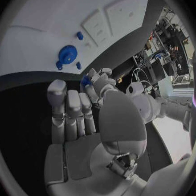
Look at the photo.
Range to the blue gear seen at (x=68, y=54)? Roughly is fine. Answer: 14cm
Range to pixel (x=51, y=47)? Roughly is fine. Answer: 10cm
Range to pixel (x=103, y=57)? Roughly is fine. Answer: 31cm
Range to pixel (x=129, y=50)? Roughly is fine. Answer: 36cm
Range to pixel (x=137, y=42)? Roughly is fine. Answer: 29cm
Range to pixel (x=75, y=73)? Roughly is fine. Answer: 29cm
